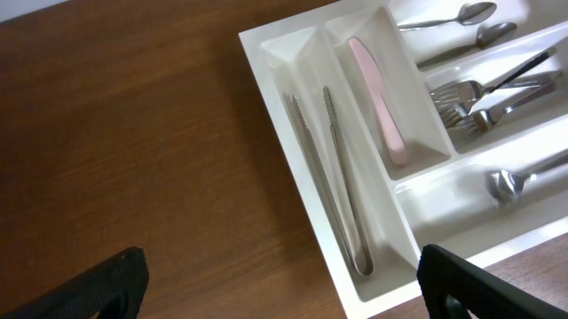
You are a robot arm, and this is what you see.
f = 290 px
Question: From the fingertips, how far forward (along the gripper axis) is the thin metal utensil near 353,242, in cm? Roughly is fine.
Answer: 19 cm.

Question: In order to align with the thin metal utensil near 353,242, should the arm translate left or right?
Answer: Right.

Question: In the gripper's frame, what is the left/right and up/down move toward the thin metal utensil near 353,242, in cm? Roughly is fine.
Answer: Right by 8 cm, then down by 17 cm.

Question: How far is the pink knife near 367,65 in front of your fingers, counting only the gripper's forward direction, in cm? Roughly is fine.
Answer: 32 cm.

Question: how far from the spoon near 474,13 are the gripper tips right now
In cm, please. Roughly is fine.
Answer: 45 cm.

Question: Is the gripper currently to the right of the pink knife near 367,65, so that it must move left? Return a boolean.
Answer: False

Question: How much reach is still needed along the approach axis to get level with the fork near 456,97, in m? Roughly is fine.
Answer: 0.29 m.

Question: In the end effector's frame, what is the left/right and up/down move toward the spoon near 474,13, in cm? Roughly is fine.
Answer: Right by 26 cm, then up by 8 cm.

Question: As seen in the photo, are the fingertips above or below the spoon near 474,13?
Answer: Below.

